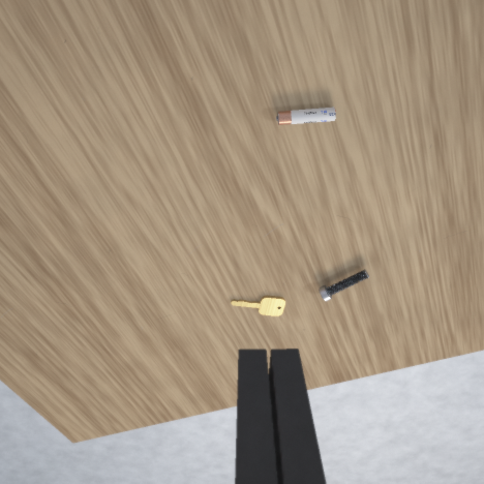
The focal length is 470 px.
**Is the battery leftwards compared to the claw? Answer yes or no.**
no

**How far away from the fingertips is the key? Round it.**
15 inches

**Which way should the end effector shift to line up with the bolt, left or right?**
right

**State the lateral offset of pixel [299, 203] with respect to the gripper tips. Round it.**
2 inches right

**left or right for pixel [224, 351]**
left

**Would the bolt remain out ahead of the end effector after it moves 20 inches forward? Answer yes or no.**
no

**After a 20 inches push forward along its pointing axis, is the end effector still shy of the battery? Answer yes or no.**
no

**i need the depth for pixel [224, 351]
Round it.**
22 inches

